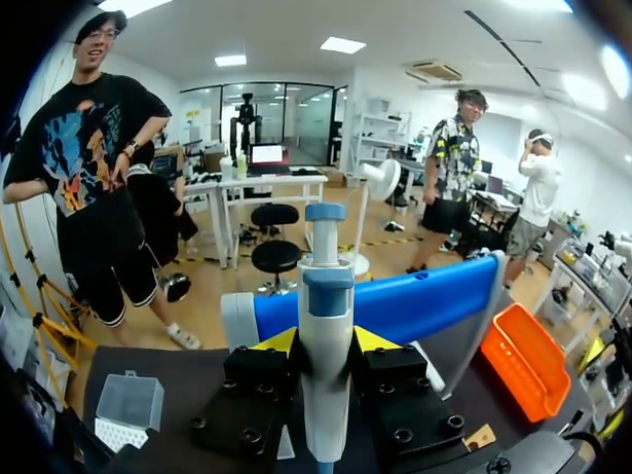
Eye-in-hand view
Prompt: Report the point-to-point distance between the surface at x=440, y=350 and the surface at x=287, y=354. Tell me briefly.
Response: My estimate is 43.8 cm.

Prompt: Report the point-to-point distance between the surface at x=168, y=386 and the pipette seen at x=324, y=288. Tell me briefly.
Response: My estimate is 40.3 cm.

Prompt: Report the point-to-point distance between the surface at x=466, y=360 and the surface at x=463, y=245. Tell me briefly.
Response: My estimate is 245.8 cm.

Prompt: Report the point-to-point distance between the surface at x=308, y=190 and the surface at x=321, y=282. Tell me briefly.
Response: My estimate is 158.9 cm.

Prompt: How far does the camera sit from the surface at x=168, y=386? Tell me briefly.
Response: 25.3 cm, roughly.

